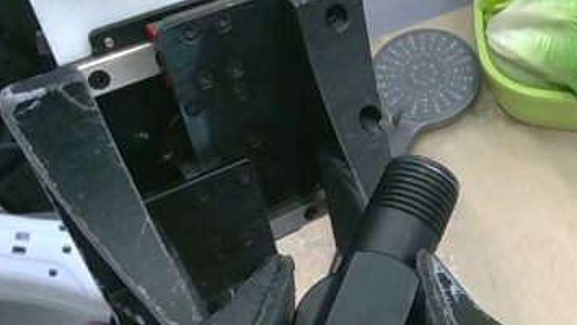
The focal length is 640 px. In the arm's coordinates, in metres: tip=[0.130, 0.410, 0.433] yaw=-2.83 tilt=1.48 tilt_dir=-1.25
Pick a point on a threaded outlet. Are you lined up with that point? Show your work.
Threaded outlet: at (419, 188)
Spot straight below the gripper: (355, 268)
Offset right in the image ~ 0.015 m
Offset up in the image ~ 0.018 m
Image right, in the arm's axes = (cos(yaw), sin(yaw)) = (cos(-2.83), sin(-2.83)) = (-0.952, -0.307)
Image up, in the arm's axes = (-sin(yaw), cos(yaw)) = (0.307, -0.952)
Move = offset right * image right + offset up * image up = 0.015 * (-0.952, -0.307) + 0.018 * (0.307, -0.952) = (-0.009, -0.022) m
New position = tip + move = (0.130, 0.410) + (-0.009, -0.022) = (0.121, 0.388) m
Distance to move = sqrt((-0.009)**2 + (-0.022)**2) = 0.024 m
Lined up (within 0.02 m)? 0.024 >= 0.02, so no
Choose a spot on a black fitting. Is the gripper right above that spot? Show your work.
Black fitting: at (357, 320)
Spot straight below the gripper: (355, 268)
Offset right in the image ~ 0.002 m
Offset up in the image ~ -0.024 m
Image right, in the arm's axes = (cos(yaw), sin(yaw)) = (cos(-2.83), sin(-2.83)) = (-0.952, -0.307)
Image up, in the arm's axes = (-sin(yaw), cos(yaw)) = (0.307, -0.952)
Move = offset right * image right + offset up * image up = 0.002 * (-0.952, -0.307) + (-0.024) * (0.307, -0.952) = (-0.009, 0.022) m
New position = tip + move = (0.130, 0.410) + (-0.009, 0.022) = (0.121, 0.432) m
Distance to move = sqrt((-0.009)**2 + 0.022**2) = 0.024 m
Lined up (within 0.02 m)? 0.024 >= 0.02, so no
